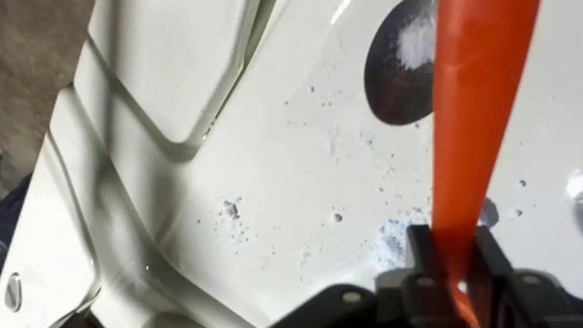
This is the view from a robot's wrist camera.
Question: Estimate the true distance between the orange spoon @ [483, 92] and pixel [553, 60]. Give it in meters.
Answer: 0.123 m

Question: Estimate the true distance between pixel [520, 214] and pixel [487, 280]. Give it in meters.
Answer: 0.134 m

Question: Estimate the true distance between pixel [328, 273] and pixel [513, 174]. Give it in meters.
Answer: 0.147 m

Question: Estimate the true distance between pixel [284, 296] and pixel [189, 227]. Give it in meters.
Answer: 0.082 m

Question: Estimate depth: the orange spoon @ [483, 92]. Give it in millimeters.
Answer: 104 mm

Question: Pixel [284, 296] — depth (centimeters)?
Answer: 37.7 cm

